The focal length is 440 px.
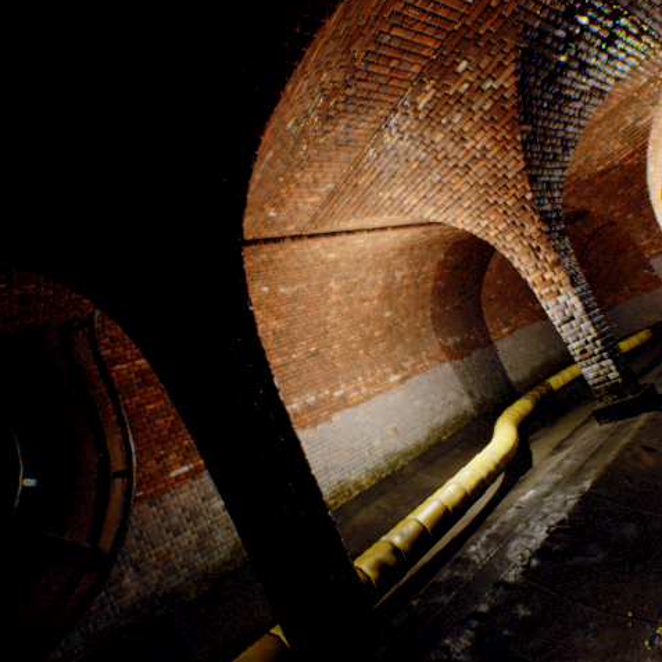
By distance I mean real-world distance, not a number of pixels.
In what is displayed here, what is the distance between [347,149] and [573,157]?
568 centimetres

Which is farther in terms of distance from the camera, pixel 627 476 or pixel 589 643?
pixel 627 476

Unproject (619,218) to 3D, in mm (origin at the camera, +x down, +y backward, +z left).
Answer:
(-2408, -9139, -6220)

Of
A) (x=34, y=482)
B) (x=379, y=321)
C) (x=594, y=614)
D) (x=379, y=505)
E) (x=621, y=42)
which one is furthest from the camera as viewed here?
(x=379, y=321)

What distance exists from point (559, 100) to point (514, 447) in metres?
4.94

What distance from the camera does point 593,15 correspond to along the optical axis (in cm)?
486

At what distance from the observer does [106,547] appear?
17.5ft

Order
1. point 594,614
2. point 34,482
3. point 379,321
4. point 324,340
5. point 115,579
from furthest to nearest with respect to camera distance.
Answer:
point 379,321 > point 324,340 > point 115,579 > point 34,482 > point 594,614

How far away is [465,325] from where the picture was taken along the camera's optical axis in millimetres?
12181

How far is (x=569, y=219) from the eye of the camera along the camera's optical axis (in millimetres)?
13601

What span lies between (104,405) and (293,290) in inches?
142

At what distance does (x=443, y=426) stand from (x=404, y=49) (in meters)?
8.04

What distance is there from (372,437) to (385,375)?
1.54 m

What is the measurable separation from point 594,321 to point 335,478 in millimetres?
5302

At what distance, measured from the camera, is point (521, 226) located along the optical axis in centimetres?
586

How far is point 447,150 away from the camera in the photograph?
219 inches

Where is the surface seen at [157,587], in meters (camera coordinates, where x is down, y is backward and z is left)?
(3.66, -6.35, 2.43)

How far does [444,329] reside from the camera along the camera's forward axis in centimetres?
1163

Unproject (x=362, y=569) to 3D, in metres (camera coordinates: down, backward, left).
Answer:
(2.29, -4.10, -0.32)

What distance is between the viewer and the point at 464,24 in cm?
425

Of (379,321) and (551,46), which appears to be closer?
(551,46)

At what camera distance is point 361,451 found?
29.2 ft
